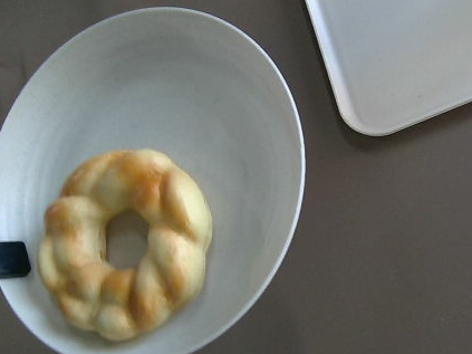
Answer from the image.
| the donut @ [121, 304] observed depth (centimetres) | 20.5 |
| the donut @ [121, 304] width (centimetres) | 7.5 |
